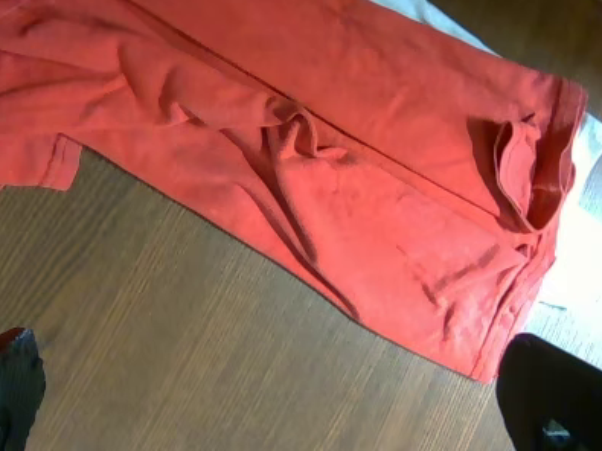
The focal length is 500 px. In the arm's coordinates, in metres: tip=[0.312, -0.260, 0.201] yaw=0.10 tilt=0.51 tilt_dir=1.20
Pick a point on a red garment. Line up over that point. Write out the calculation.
Red garment: pixel (38, 29)
Spot straight below the gripper: (184, 238)
Offset right in the picture ≈ -0.083 m
Offset up in the picture ≈ 0.118 m
Picture right, in the arm's axes = (cos(yaw), sin(yaw)) = (cos(0.10), sin(0.10)) = (0.995, 0.100)
Picture up, in the arm's axes = (-sin(yaw), cos(yaw)) = (-0.100, 0.995)
Move = offset right · picture right + offset up · picture up = -0.083 · (0.995, 0.100) + 0.118 · (-0.100, 0.995) = (-0.094, 0.109) m
New position = tip + move = (0.312, -0.260) + (-0.094, 0.109) = (0.218, -0.151) m
Length of the move = √((-0.094)² + 0.109²) = 0.144 m
Lined up to begin with (within 0.02 m)? 0.144 ≥ 0.02, so no
